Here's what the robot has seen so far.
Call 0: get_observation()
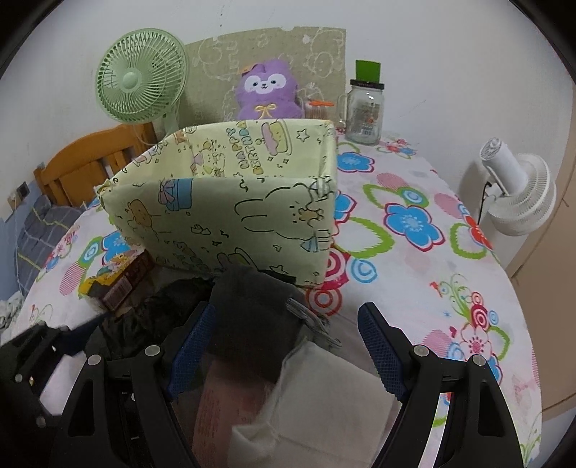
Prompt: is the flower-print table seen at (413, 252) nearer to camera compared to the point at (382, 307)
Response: No

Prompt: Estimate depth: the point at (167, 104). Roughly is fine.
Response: 13 inches

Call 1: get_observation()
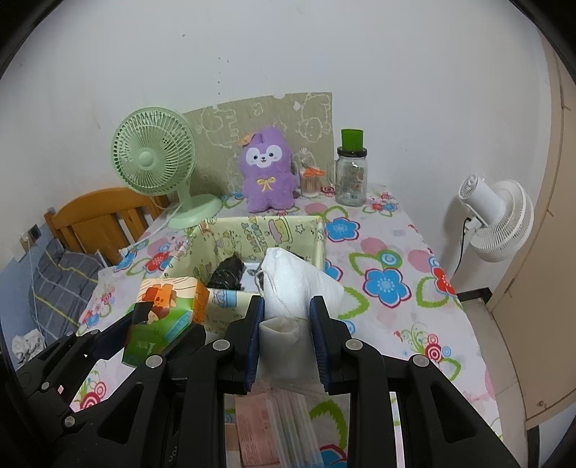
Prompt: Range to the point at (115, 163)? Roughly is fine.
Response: 15 inches

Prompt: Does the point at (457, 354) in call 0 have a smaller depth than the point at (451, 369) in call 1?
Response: Yes

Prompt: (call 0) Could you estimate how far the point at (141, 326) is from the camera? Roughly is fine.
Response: 5 inches

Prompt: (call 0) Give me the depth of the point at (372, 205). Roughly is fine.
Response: 10 inches

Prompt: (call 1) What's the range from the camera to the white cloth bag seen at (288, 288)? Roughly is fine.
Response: 5 inches

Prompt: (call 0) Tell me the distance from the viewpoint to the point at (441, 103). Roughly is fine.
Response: 16 inches

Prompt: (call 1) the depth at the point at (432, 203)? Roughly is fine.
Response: 25 inches

